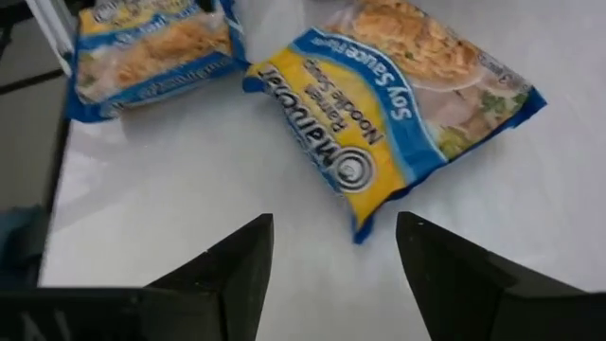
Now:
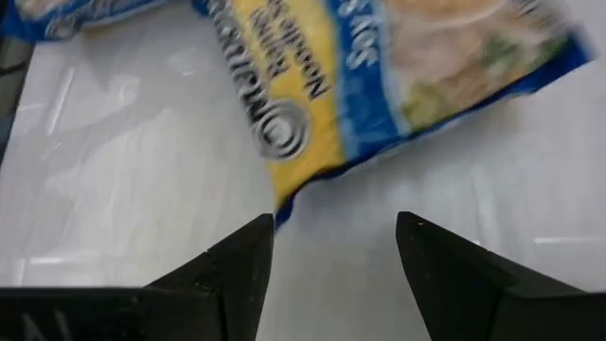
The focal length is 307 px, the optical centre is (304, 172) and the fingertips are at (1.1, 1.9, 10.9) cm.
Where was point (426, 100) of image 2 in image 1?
[452, 139]
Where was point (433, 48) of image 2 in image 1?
[448, 105]
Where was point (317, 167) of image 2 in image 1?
[387, 192]
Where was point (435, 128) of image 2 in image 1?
[460, 156]
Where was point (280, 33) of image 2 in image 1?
[334, 101]
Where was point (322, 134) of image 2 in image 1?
[385, 168]
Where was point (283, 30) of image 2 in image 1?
[335, 99]
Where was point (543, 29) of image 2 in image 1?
[515, 88]
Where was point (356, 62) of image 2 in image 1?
[398, 116]
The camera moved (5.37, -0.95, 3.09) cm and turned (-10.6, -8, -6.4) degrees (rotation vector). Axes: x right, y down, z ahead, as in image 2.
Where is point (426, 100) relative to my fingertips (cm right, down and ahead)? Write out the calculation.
Match in image 1: (452, 139)
Lens distortion: small
Without the rotation = (452, 139) rotated by (10.6, 8, 6.4) degrees = (522, 96)
Parallax in x = 522 − 426 = 96 px
Pixels from centre = 522 − 304 = 218 px
Depth = (focal length × move right − pixels from centre × move ahead) ÷ parallax = (307 × 5.37 − 218 × 3.09) ÷ 96 = (1648.59 − 673.62) ÷ 96 = 974.97 ÷ 96 = 10.2 cm
Right of the camera = (x − centre x) × depth ÷ focal length = (426 − 304) × 10.2 ÷ 307 = 4.1 cm
Down from the camera = (y − centre y) × depth ÷ focal length = (100 − 172) × 10.2 ÷ 307 = -2.4 cm
From the fingertips = (right, down, depth) − fingertips = (4.1, -2.4, 10.2) − (1.1, 1.9, 10.9) = (3.0, -4.3, -0.7) cm
Between the fingers? no
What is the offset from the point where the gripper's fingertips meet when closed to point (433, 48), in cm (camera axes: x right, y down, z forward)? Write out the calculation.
Match in image 1: (448, 105)
Lens distortion: small
Without the rotation = (448, 105) rotated by (10.6, 8, 6.4) degrees = (526, 56)
Parallax in x = 526 − 433 = 93 px
Pixels from centre = 526 − 304 = 222 px
Depth = (focal length × move right − pixels from centre × move ahead) ÷ parallax = (307 × 5.37 − 222 × 3.09) ÷ 93 = (1648.59 − 685.98) ÷ 93 = 962.61 ÷ 93 = 10.4 cm
Right of the camera = (x − centre x) × depth ÷ focal length = (433 − 304) × 10.4 ÷ 307 = 4.4 cm
Down from the camera = (y − centre y) × depth ÷ focal length = (48 − 172) × 10.4 ÷ 307 = -4.2 cm
From the fingertips = (right, down, depth) − fingertips = (4.4, -4.2, 10.4) − (1.1, 1.9, 10.9) = (3.3, -6.1, -0.5) cm
Between the fingers? no
